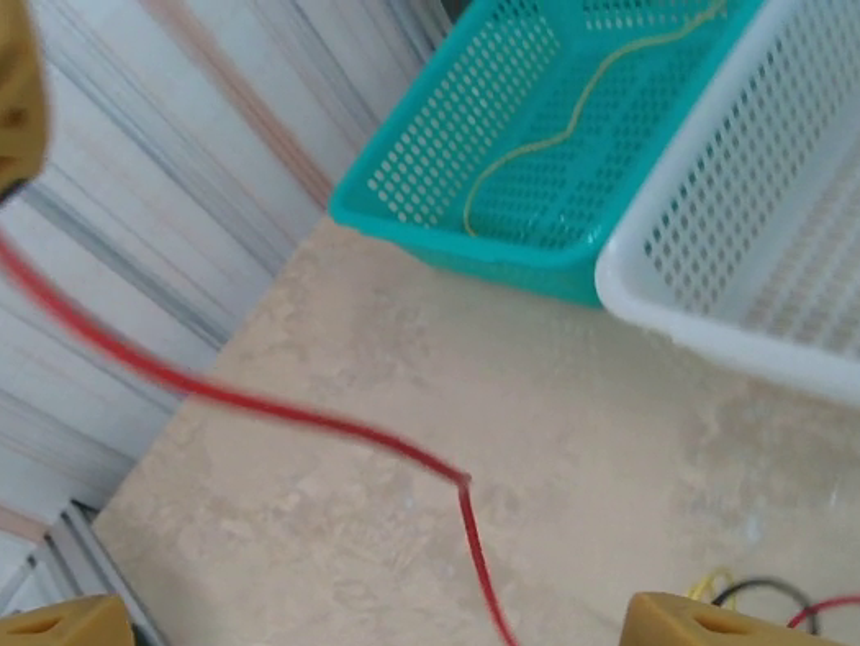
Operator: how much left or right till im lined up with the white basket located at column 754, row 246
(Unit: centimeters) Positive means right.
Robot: 24.3
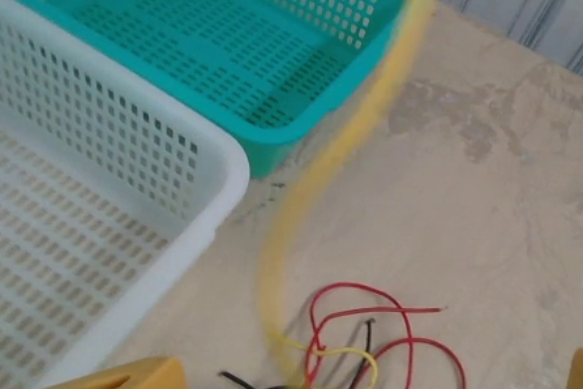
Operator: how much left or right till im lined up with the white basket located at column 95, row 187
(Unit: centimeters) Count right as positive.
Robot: -21.8
